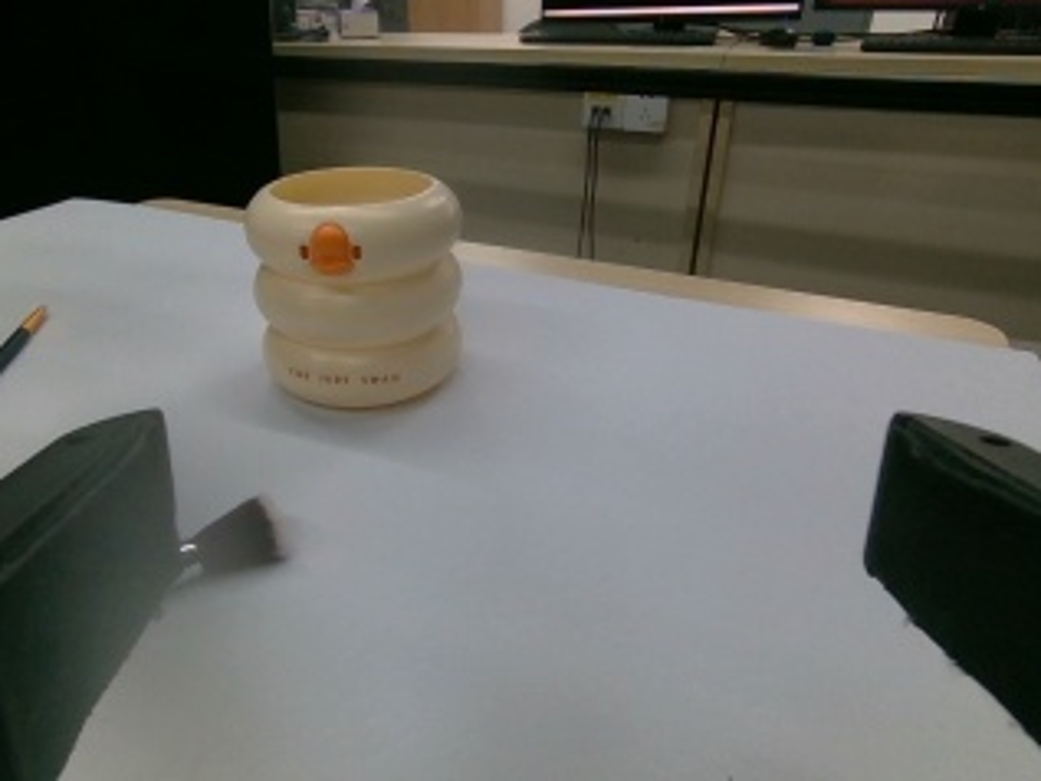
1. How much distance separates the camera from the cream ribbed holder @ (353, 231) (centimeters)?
30.2 centimeters
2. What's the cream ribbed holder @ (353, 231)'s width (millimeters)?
96 millimeters
